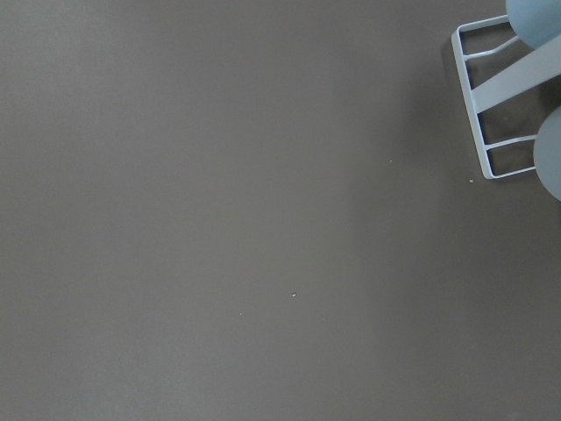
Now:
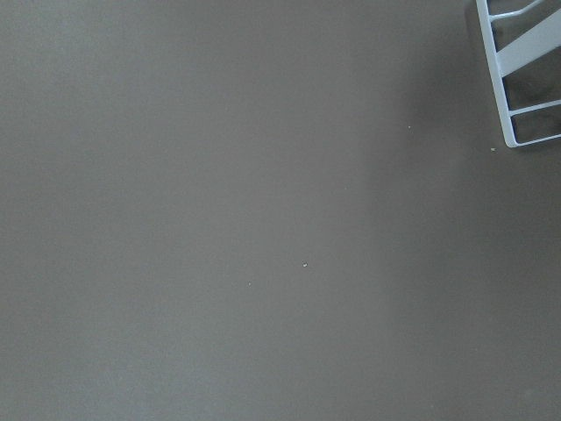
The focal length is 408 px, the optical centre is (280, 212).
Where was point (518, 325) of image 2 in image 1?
[501, 350]
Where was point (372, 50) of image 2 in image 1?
[354, 89]
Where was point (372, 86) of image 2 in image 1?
[355, 122]
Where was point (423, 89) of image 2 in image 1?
[403, 125]
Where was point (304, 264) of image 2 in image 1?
[293, 293]
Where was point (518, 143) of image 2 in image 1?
[494, 175]
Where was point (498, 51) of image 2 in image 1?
[473, 88]
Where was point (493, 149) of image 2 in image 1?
[471, 181]
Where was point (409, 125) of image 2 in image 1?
[391, 159]
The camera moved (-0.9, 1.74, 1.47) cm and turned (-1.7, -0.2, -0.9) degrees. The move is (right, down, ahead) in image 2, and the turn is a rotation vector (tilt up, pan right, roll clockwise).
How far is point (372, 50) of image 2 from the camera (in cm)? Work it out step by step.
In image 1: (354, 89)
Lens distortion: small
Without the rotation = (354, 89) rotated by (1.7, 0.2, 0.9) degrees = (358, 77)
Disparity in y = 77 - 50 = 27 px
Pixels from centre = 77 - 212 = -135 px
Depth = (focal length * move down - pixels from centre * move ahead) / disparity = (408 * 1.74 - (-135) * 1.47) / 27 = (709.92 - (-198.45)) / 27 = 908.37 / 27 = 33.6 cm
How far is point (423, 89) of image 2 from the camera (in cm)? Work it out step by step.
In image 1: (403, 125)
Lens distortion: small
Without the rotation = (403, 125) rotated by (1.7, 0.2, 0.9) degrees = (407, 114)
Disparity in y = 114 - 89 = 25 px
Pixels from centre = 114 - 212 = -98 px
Depth = (focal length * move down - pixels from centre * move ahead) / disparity = (408 * 1.74 - (-98) * 1.47) / 25 = (709.92 - (-144.06)) / 25 = 853.98 / 25 = 34.2 cm
